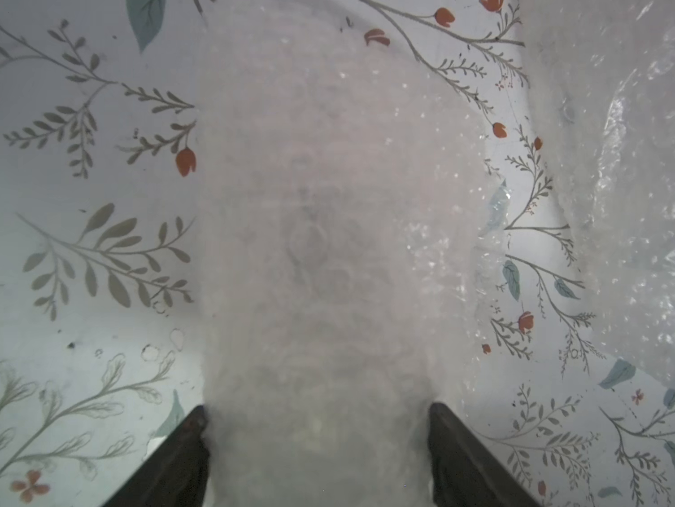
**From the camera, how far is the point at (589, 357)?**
About 0.186 meters.

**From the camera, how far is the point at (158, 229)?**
About 0.122 meters.

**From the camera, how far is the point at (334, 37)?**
About 0.134 meters.

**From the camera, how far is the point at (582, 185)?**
About 0.162 meters.

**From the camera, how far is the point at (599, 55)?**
About 0.135 meters.

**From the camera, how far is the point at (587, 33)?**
About 0.137 meters.

